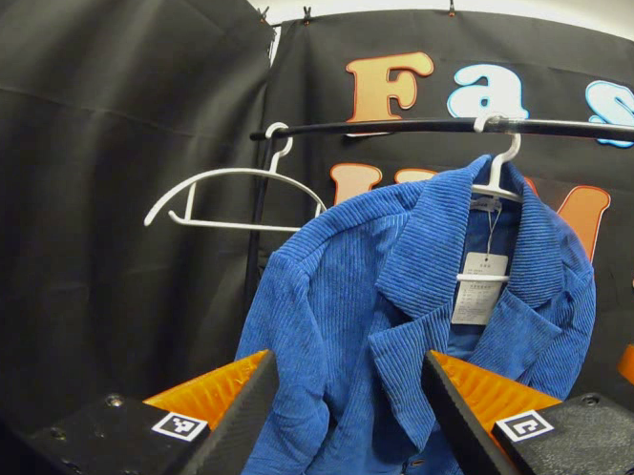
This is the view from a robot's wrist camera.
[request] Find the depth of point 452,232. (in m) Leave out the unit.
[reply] 0.217
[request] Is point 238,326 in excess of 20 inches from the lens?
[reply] yes
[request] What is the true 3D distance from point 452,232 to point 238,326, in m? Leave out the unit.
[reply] 0.874
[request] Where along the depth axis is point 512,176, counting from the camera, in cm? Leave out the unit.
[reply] 24.8
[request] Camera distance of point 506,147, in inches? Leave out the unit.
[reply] 24.8
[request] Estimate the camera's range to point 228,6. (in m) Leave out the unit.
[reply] 0.698
